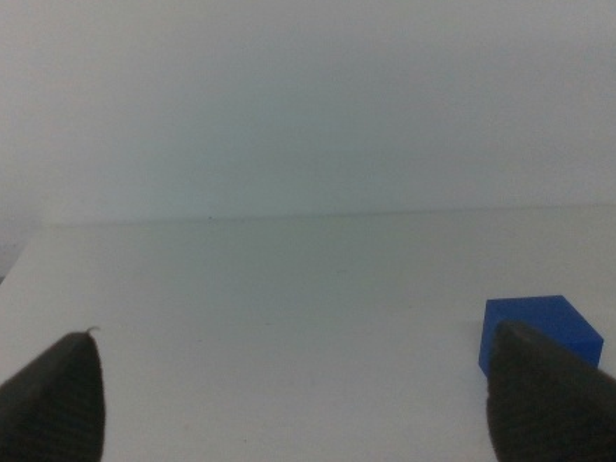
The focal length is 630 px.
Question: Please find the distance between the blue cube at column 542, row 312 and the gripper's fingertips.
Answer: I'd put it at 12.5 inches.

